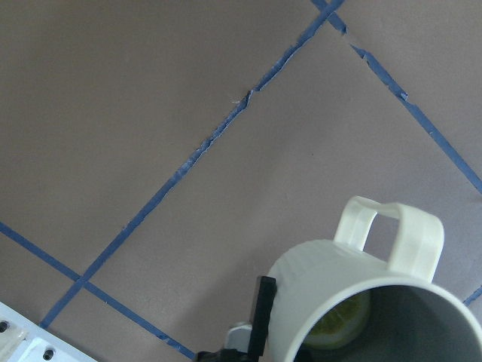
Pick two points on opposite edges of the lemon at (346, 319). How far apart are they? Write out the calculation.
True span ~ 4.5 cm
Opposite edges: (313, 347), (369, 302)
Span in pixels = sqrt((369 - 313)**2 + (347 - 302)**2) = 72 px
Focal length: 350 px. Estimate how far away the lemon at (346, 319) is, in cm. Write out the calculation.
Distance from the camera = focal length * true span / span in pixels = 350 * 4.5 / 72 = 21.9 cm
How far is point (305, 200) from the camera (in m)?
0.40
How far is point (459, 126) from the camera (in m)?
0.39
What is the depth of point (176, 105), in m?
0.36
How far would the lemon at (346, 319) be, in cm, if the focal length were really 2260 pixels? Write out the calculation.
Distance from the camera = focal length * true span / span in pixels = 2260 * 4.5 / 72 = 141.2 cm
